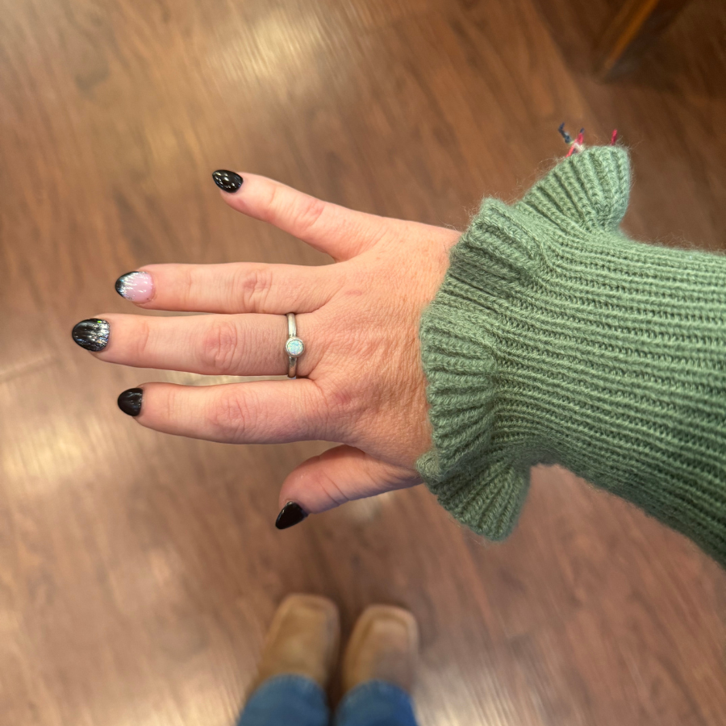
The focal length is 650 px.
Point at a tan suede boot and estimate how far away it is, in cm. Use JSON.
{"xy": [302, 640], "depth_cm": 75.8}
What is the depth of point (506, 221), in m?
0.504
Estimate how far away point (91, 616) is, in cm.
76.3
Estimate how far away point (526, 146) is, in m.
0.836
